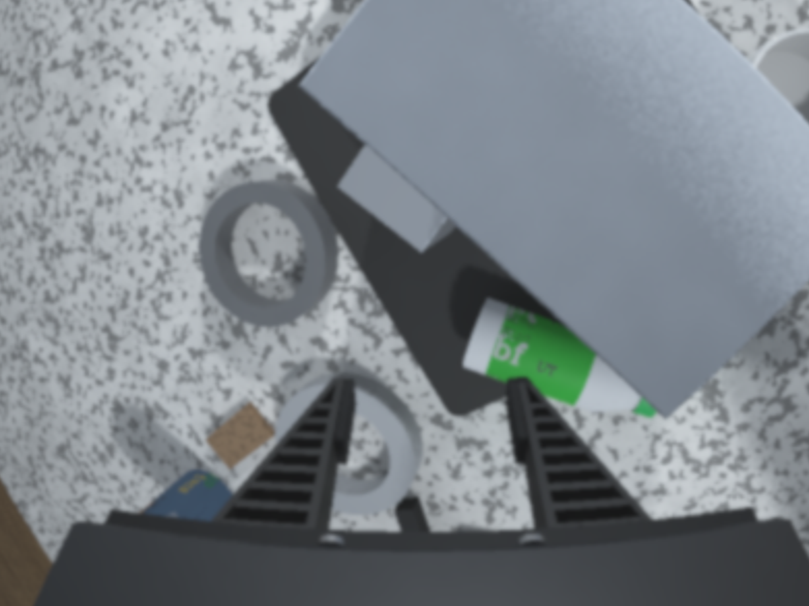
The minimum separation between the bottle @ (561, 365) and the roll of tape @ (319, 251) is 10.9 centimeters.
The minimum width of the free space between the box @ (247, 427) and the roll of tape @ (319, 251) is 8.0 centimeters.
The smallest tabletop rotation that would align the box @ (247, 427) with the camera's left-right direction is 41 deg.
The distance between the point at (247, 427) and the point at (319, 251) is 17.6 centimeters.
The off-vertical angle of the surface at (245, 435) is 90 deg.
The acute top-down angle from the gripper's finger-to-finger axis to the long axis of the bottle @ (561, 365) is 17 deg.
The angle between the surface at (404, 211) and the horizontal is 0 deg.
